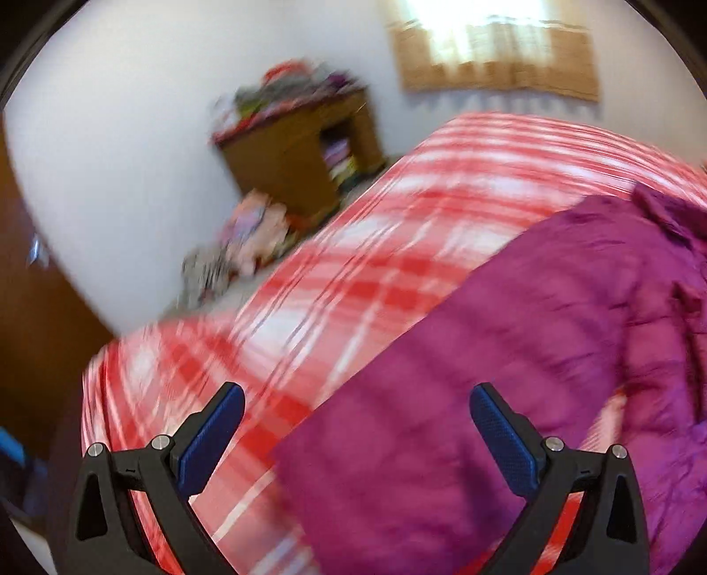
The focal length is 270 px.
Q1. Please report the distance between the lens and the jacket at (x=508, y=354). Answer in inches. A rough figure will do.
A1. 6 in

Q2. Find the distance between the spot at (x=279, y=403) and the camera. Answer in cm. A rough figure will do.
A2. 19 cm

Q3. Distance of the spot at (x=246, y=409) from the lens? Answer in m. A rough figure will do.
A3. 0.19 m

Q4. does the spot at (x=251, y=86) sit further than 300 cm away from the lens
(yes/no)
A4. no

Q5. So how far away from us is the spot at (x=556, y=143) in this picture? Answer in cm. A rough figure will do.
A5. 47 cm

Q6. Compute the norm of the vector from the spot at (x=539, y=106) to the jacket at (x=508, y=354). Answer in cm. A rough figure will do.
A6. 212 cm

